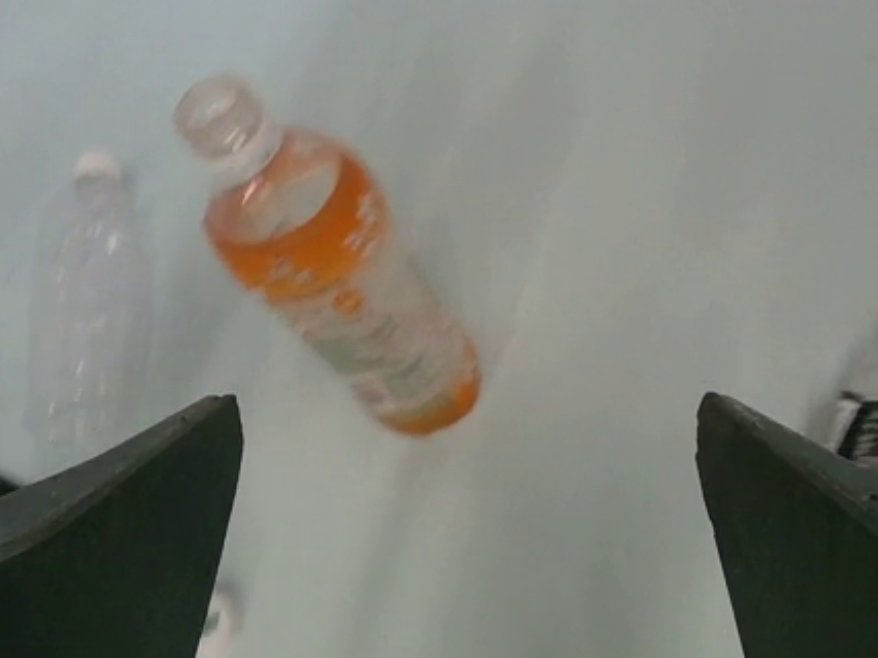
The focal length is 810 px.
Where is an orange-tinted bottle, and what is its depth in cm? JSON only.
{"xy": [295, 223], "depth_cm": 27.7}
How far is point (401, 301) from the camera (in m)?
0.33
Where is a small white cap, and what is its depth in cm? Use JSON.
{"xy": [99, 163], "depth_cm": 56.2}
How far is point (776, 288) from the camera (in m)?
0.41
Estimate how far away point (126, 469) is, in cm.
10.5
